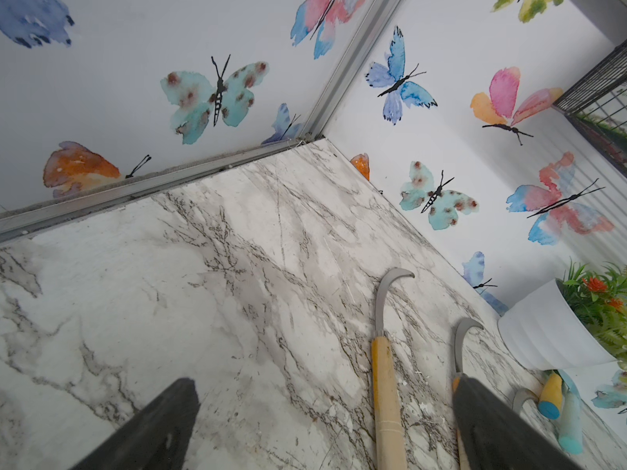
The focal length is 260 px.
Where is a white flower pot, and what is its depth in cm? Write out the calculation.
Position in the image: (546, 338)
Endpoints: (522, 365), (580, 321)
Apparent size = √((580 - 522)² + (365 - 321)²) = 73 px
Actual size ≈ 11.5 cm
Depth = focal length × actual size / apparent size = 260 × 11.5 / 73 = 41.0 cm
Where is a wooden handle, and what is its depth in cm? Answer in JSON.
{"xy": [390, 433], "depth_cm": 22.3}
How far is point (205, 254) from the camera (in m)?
0.25
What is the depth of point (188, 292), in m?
0.22
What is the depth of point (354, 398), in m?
0.25
